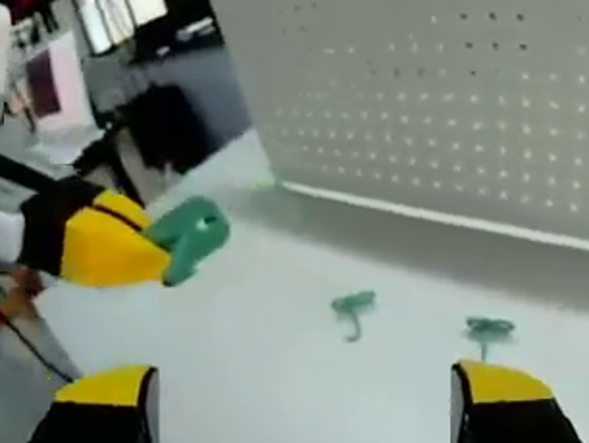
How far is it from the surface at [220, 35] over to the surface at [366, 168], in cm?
roughly 243.2 centimeters
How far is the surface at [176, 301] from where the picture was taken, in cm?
roughly 47.6 centimeters
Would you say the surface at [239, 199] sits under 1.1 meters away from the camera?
yes
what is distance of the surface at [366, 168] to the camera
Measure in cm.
roughly 48.2 centimeters
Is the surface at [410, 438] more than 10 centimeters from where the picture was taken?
yes
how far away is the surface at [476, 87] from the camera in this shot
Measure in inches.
roughly 12.8 inches
